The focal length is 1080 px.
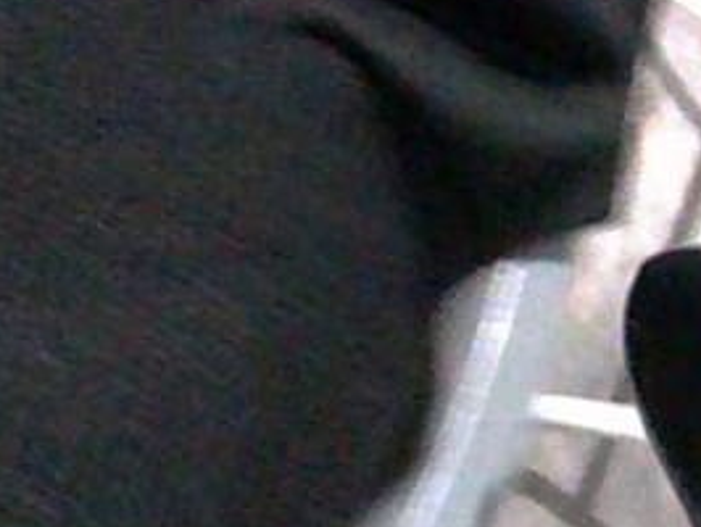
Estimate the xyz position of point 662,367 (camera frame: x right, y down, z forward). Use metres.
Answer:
(0.027, 0.009, 0.099)

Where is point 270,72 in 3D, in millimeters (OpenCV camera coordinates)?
(-7, -16, 90)

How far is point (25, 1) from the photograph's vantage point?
0.08 metres

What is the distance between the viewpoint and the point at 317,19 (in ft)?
0.33

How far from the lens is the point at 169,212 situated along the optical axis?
0.08 metres

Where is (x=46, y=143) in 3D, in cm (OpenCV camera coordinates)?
(-2.2, -0.9, 7.6)

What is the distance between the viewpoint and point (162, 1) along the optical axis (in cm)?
8.5

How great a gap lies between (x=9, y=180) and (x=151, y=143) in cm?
1.2

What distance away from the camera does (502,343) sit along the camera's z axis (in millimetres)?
136

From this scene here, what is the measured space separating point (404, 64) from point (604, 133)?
3.4cm

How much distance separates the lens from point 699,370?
93mm

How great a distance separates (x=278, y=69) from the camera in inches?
3.57

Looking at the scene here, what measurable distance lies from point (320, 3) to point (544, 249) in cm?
5.2

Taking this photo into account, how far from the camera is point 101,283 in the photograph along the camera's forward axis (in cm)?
7.4

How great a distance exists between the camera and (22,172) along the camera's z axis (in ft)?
0.24
